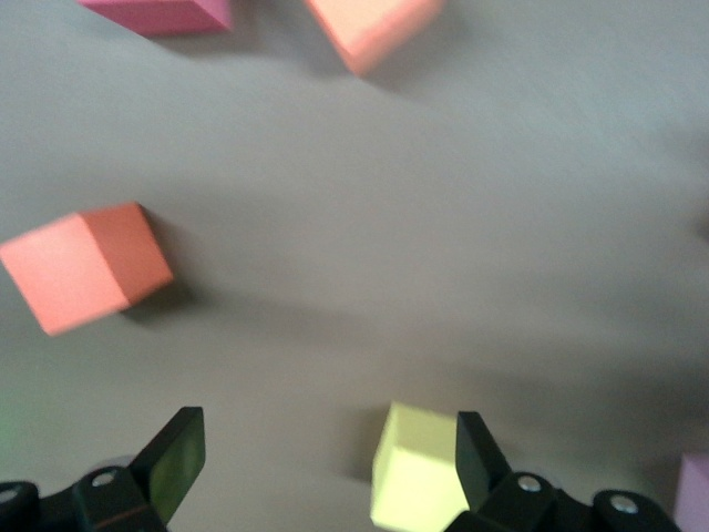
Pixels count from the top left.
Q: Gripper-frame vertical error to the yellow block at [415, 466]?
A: 6.9 cm down
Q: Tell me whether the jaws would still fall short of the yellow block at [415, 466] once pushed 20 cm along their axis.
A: No
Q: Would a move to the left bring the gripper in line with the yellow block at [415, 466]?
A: No
